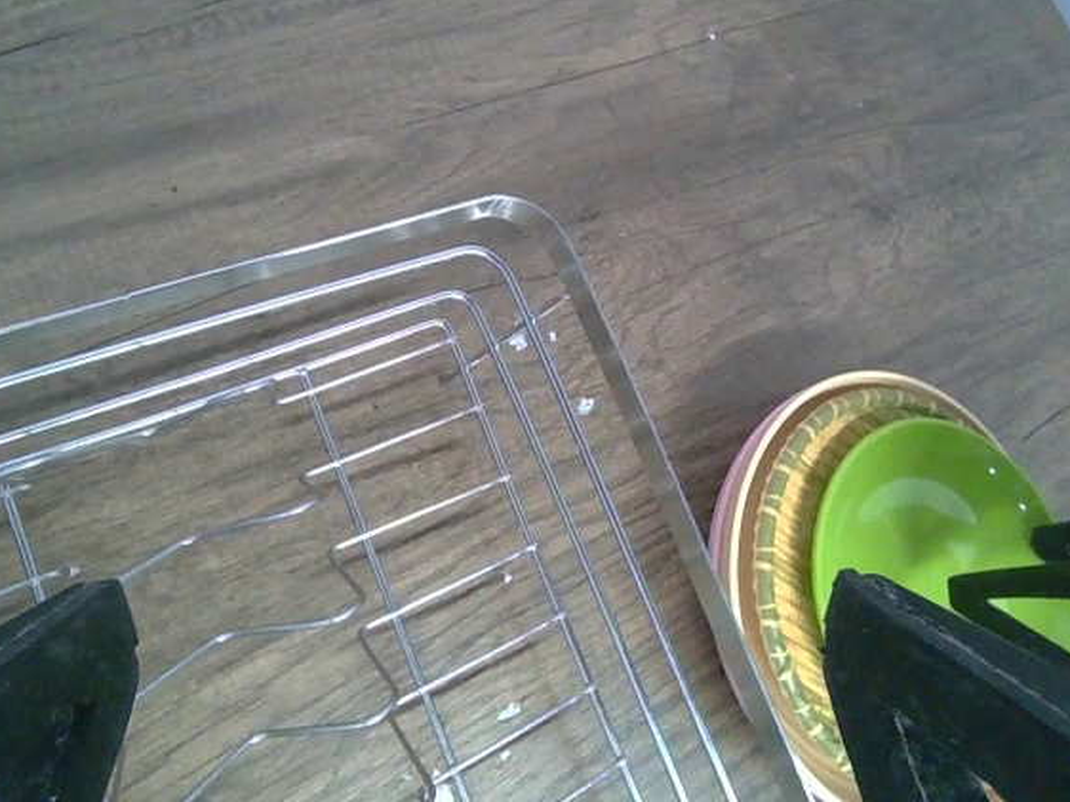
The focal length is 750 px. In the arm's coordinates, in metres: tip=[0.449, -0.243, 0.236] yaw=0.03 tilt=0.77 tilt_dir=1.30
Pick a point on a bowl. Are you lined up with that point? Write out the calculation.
Bowl: pixel (930, 505)
Going straight down, the gripper lands at: (326, 595)
Offset right in the picture: about 0.272 m
Offset up in the picture: about 0.036 m
Picture right, in the arm's axes = (cos(yaw), sin(yaw)) = (cos(0.03), sin(0.03)) = (1.000, 0.030)
Picture up, in the arm's axes = (-sin(yaw), cos(yaw)) = (-0.030, 1.000)
Move = offset right * picture right + offset up * picture up = 0.272 * (1.000, 0.030) + 0.036 * (-0.030, 1.000) = (0.271, 0.044) m
Goal = tip + move = (0.449, -0.243) + (0.271, 0.044) = (0.720, -0.199) m
Length of the move = sqrt(0.271^2 + 0.044^2) = 0.275 m
Lined up (within 0.02 m)? 0.275 >= 0.02, so no
